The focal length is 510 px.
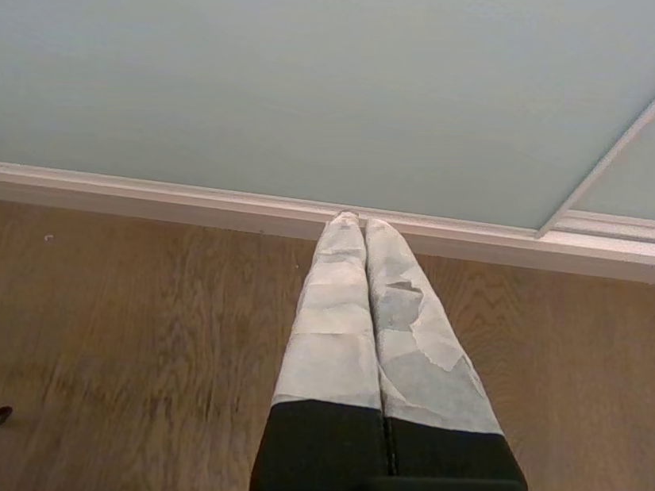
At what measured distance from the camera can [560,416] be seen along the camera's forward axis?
696 millimetres

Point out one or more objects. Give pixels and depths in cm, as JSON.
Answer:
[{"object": "brown floor", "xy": [159, 351], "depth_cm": 69.1}]

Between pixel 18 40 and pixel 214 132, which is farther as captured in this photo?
pixel 214 132

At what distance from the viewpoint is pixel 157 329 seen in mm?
705

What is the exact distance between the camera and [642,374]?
0.735 m

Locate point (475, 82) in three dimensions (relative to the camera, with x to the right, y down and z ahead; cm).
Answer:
(14.4, -16.1, 50.9)

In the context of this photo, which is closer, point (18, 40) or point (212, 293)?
point (18, 40)

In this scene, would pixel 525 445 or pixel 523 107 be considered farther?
pixel 525 445

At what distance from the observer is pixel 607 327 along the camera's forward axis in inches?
29.97

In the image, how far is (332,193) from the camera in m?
0.708

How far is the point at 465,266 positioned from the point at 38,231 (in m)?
0.651

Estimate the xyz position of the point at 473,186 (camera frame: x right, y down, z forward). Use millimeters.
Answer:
(184, -75, 655)

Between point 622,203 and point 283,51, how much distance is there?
1.545ft

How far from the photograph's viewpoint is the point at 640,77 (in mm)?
491

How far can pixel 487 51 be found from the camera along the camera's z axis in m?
0.476

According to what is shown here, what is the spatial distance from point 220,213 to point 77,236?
0.729 ft

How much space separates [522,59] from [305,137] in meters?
0.247

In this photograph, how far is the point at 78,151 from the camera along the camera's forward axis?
68.0 centimetres
